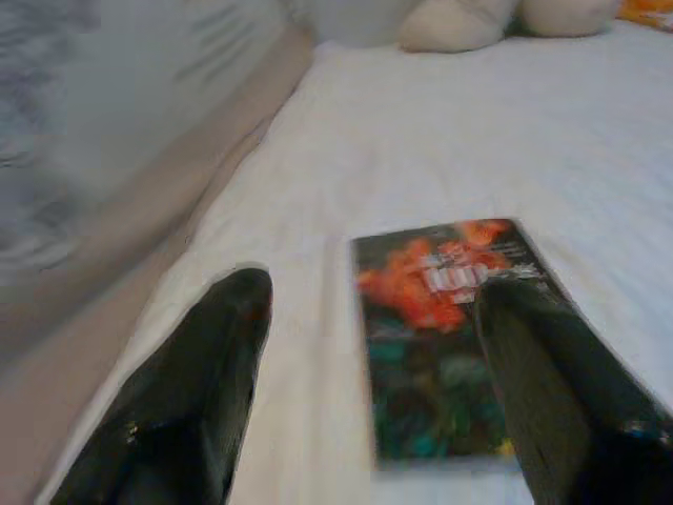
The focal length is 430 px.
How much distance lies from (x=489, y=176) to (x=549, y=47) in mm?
608

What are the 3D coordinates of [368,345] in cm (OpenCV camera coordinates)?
(2.0, 6.3, 29.2)

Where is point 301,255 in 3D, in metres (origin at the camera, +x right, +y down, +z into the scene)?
(-0.036, 0.002, 0.402)

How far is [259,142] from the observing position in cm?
65.8

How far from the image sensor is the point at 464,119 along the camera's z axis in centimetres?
64.0

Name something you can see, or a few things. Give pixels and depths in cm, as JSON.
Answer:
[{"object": "book", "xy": [452, 336], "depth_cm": 28.5}]

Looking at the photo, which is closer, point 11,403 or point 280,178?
point 11,403

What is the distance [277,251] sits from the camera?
41.2cm

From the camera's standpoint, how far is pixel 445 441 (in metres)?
0.234

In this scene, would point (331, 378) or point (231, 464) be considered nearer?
point (231, 464)

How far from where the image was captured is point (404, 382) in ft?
0.866

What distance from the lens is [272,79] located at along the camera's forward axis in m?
0.816

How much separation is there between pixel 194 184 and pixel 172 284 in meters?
0.177

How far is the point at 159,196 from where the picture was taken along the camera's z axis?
0.459 meters

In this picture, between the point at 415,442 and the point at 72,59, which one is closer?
the point at 415,442

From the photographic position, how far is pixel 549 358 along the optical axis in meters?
0.069

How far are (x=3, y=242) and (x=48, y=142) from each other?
0.300 ft

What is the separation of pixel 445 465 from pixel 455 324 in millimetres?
94
